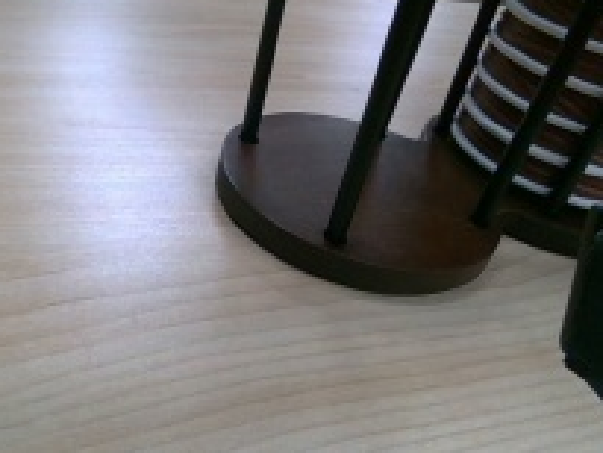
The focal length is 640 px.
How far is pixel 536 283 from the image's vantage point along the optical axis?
0.823ft

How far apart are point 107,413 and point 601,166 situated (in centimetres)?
20.3

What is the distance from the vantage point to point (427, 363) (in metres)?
0.197

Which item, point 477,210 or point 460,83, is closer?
point 477,210

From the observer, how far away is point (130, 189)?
228 mm

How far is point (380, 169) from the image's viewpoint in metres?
0.266

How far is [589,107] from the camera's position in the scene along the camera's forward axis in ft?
0.817

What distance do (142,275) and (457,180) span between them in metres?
0.143

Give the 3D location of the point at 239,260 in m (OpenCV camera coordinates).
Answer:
(-0.021, 0.011, 0.213)

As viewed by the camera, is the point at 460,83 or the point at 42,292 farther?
the point at 460,83

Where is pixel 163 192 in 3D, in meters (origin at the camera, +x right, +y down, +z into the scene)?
(-0.052, -0.012, 0.233)

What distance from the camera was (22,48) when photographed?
30.3 cm

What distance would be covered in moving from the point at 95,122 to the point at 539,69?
0.174m

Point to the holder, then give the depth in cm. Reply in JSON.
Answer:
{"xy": [354, 195], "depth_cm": 20.9}

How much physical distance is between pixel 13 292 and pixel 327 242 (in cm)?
10.0

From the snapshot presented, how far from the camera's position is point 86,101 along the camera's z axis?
0.274 meters

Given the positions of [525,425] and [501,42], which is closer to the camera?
[525,425]

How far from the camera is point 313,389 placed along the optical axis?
17.5cm
